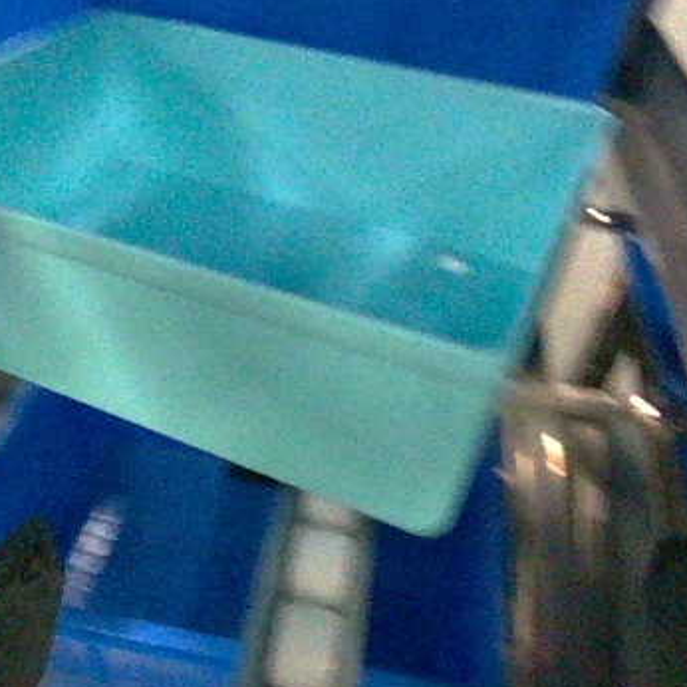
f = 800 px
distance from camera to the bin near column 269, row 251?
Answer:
0.496 metres
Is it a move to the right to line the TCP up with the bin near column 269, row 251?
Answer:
No
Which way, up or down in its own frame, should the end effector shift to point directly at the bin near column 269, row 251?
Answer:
Down
